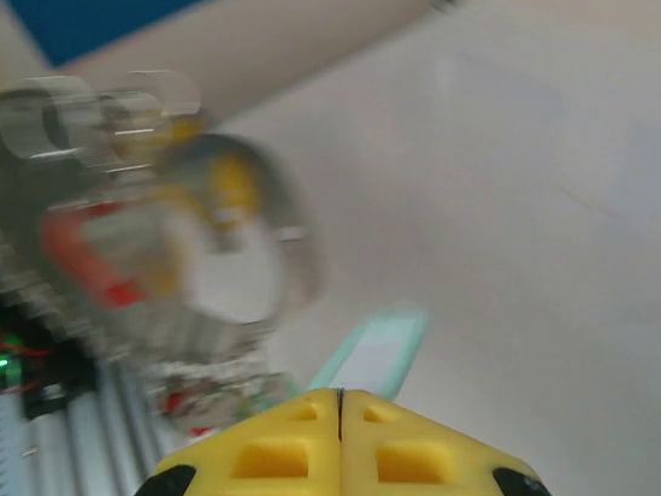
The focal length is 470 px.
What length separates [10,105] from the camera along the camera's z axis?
130 mm

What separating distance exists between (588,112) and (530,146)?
87 mm

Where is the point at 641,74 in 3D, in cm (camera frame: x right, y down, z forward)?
(37.2, -20.8, 55.5)

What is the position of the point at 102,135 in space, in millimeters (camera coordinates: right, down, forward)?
(-66, -33, 137)

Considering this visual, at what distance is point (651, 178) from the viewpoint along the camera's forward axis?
44.7 centimetres

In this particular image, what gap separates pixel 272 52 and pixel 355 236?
1.452 ft

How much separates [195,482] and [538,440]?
322mm

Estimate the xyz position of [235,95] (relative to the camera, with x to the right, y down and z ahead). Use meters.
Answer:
(-0.158, -0.254, 0.786)

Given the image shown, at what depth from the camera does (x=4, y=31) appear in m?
0.576

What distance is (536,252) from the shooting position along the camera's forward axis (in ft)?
1.388

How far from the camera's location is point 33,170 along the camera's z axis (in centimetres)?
13.6

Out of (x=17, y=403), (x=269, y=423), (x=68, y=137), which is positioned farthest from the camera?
(x=17, y=403)

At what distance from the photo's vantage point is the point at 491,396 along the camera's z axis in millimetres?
348

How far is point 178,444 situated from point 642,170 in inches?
19.45

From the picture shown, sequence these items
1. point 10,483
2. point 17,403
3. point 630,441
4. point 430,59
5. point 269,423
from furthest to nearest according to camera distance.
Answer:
point 430,59 → point 17,403 → point 10,483 → point 630,441 → point 269,423

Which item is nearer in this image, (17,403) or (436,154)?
(17,403)

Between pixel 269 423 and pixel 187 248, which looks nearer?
pixel 269 423

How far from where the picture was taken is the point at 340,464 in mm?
65

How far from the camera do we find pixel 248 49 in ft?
2.470

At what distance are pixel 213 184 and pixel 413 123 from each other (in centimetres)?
47.3

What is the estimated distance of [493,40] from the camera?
0.683 m

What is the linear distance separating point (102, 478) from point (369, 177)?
384mm

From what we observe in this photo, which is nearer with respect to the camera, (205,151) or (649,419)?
(205,151)
